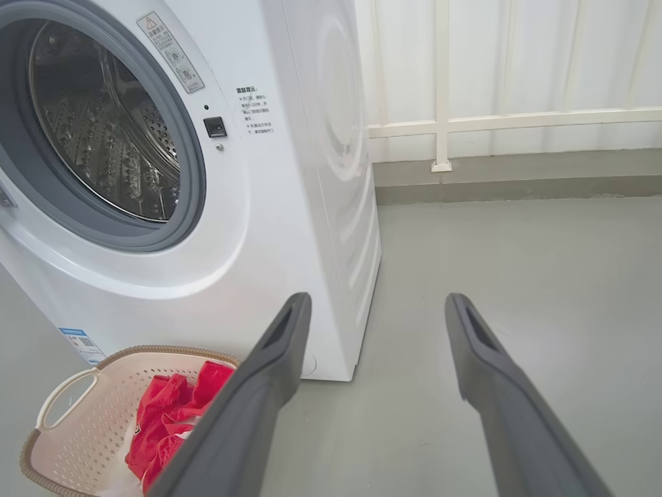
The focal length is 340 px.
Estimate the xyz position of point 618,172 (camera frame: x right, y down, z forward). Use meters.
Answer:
(0.933, -0.251, 1.010)

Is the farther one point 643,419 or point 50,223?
point 50,223

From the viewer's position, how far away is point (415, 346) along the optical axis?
67.7cm

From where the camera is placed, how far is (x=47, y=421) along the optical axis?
0.716 meters

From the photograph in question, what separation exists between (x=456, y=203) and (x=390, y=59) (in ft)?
1.787

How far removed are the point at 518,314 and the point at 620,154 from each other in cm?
92.4

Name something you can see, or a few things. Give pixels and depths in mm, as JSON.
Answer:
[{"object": "white railing", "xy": [582, 114], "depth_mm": 1076}]

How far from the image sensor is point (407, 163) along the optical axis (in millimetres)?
1389

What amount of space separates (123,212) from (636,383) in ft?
3.102

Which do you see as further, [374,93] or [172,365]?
[374,93]

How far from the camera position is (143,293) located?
591mm

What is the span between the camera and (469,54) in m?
1.124

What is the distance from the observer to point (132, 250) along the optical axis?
56.1 cm

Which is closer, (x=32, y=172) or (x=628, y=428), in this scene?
(x=628, y=428)

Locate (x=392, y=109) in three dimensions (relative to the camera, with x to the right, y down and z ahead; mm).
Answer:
(227, -511, 1268)

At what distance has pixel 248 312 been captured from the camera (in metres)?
0.547

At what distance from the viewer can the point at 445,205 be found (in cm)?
120.7

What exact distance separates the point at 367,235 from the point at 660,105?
1155mm
